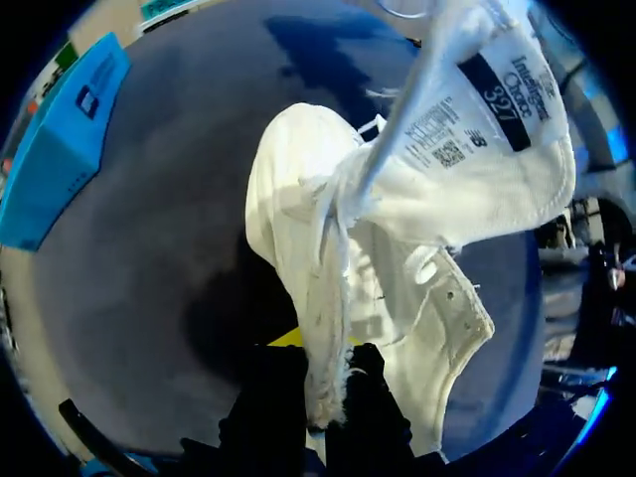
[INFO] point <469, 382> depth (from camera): 18.1 centimeters.
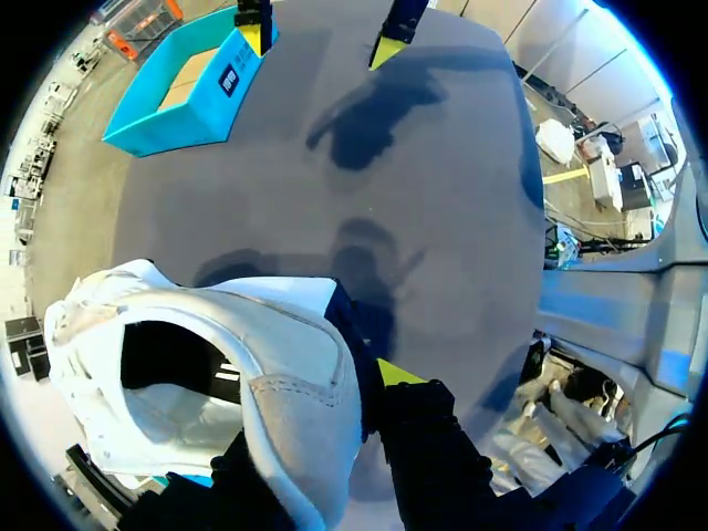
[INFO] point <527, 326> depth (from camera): 35.4 centimeters.
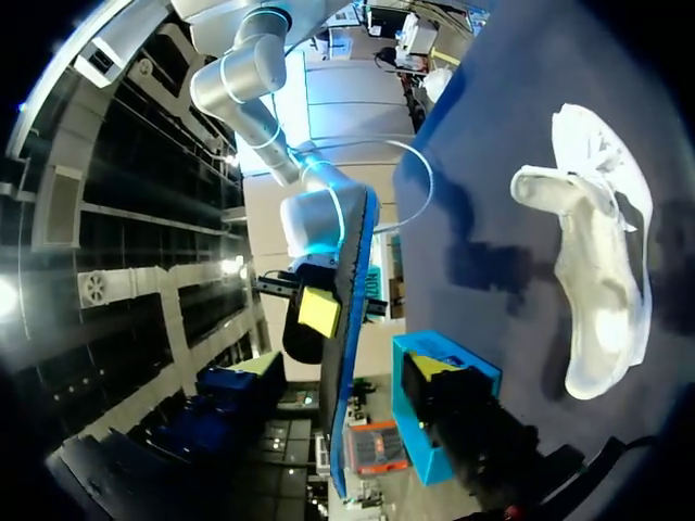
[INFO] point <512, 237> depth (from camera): 31.4 centimeters.
